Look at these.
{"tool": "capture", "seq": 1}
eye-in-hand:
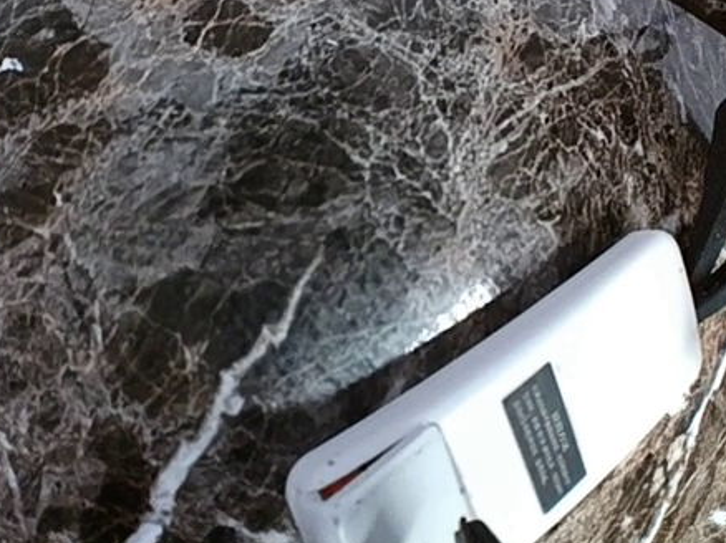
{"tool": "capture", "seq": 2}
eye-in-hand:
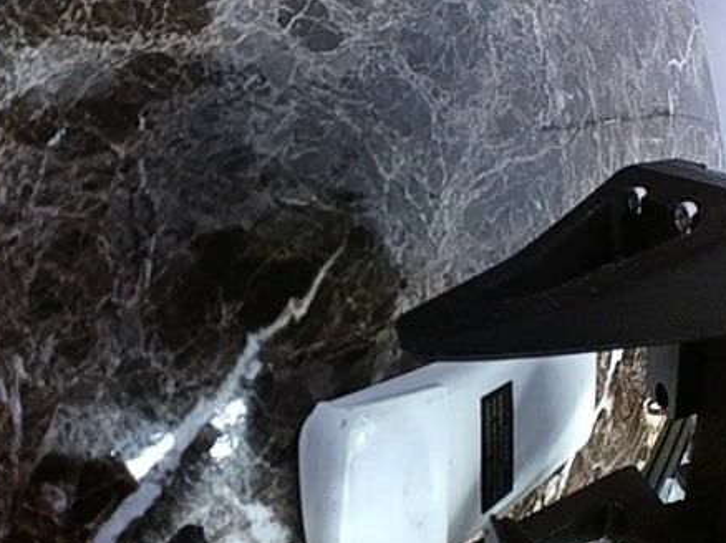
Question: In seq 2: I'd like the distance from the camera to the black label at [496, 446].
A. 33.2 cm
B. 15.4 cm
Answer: B

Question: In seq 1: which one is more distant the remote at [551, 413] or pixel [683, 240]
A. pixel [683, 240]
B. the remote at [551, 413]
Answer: A

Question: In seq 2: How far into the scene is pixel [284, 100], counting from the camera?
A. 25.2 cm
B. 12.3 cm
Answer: B

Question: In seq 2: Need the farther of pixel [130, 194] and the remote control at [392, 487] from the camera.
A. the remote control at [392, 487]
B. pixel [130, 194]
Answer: A

